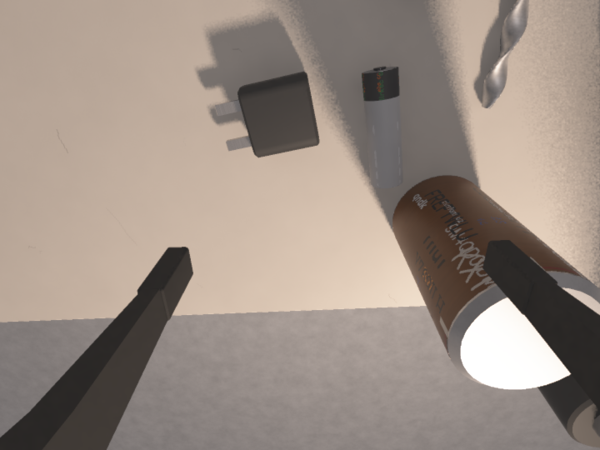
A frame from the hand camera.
Query: Find the depth of the can near 463,293.
A: 15 cm B: 9 cm
Result: A
Query: What is the true 3D distance from the charger near 274,115 to the can near 463,293?
A: 13 cm B: 6 cm C: 28 cm
Result: A
Query: What depth would a depth sensor at the camera report for the charger near 274,115?
A: 38 cm B: 20 cm
Result: B
